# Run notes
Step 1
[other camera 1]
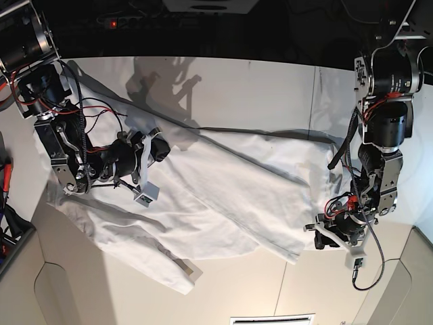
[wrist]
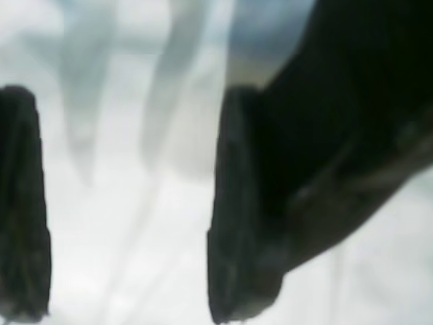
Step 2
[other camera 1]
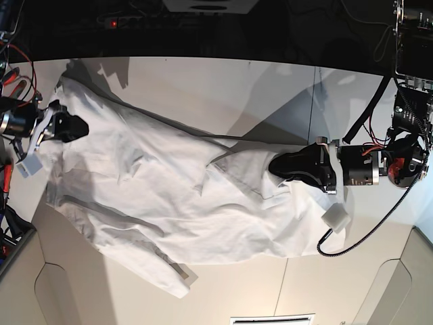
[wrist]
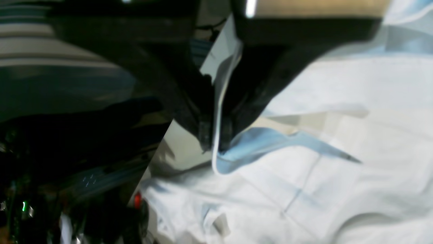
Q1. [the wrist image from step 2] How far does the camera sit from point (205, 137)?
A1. Around 9.8 cm.

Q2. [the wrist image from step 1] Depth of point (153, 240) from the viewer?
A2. Around 18.0 cm.

